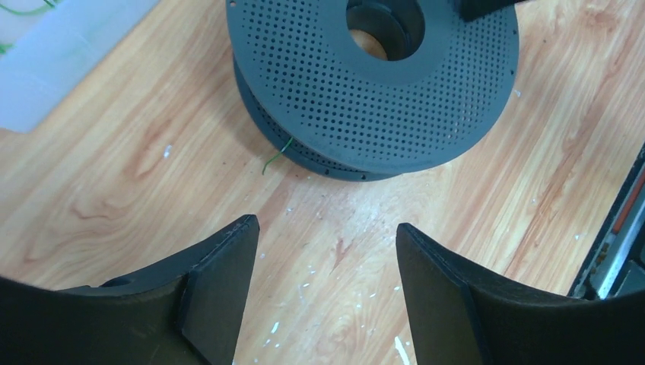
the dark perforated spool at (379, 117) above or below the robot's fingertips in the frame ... above
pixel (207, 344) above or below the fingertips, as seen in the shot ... below
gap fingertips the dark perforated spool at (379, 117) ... 8.7 centimeters
